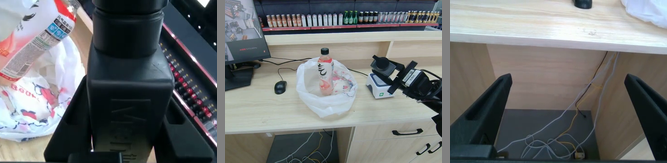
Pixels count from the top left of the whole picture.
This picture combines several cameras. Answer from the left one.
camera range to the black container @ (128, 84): 6.0 centimeters.
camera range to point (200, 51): 220.0 centimeters.
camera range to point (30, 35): 22.7 centimeters.
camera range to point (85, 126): 7.6 centimeters.
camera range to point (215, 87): 203.3 centimeters.
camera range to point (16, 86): 29.1 centimeters.
